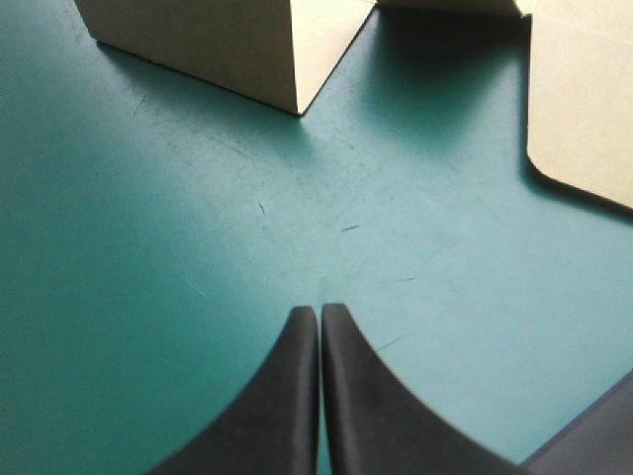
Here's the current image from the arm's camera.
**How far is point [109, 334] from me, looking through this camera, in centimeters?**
about 25.2 centimeters

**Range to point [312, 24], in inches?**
about 13.2 inches

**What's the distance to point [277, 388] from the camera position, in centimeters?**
about 8.1 centimeters

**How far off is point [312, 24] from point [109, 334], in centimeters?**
about 23.3 centimeters

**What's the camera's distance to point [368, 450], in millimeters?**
about 62 millimeters

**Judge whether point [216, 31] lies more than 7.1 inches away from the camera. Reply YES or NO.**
YES

